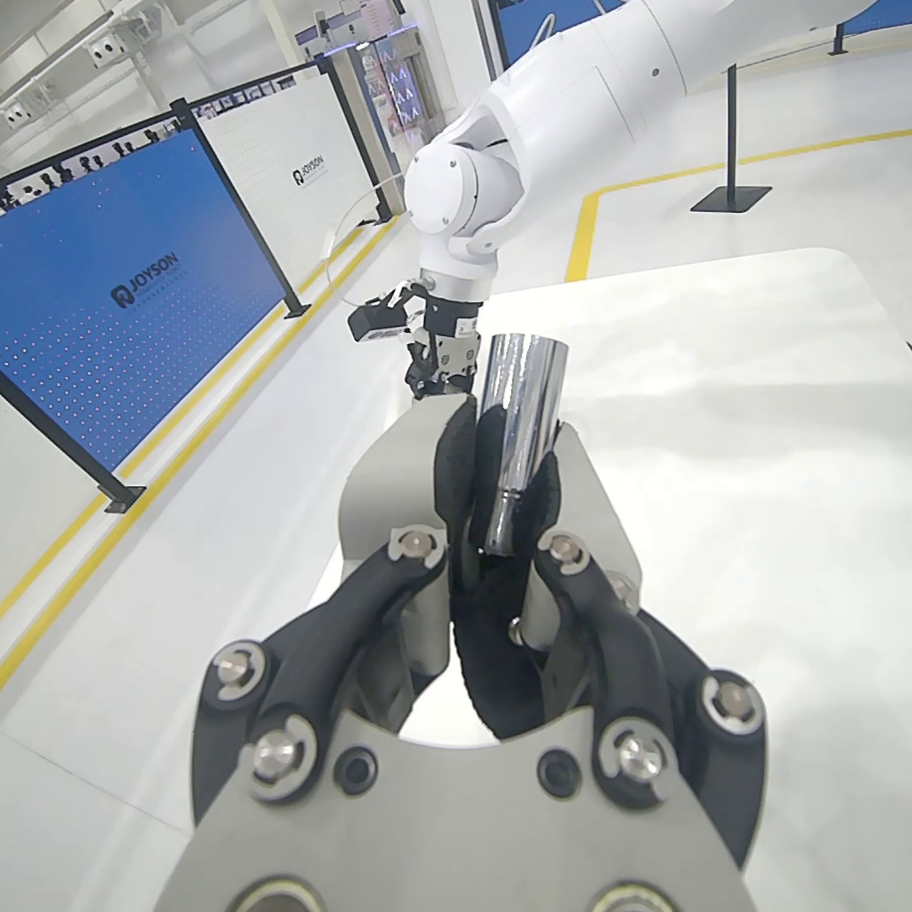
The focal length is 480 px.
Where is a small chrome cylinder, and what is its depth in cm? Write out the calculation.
Position in the image: (517, 423)
Opposite edges: (477, 440), (549, 450)
Apparent span = √((549 − 477)² + (450 − 440)²) = 73 px
True span ≈ 1.8 cm
Depth = focal length × true span ÷ apparent span = 480 × 1.8 ÷ 73 = 11.8 cm
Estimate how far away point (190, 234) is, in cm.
227.2
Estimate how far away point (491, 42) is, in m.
4.303
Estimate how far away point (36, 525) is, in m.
1.823
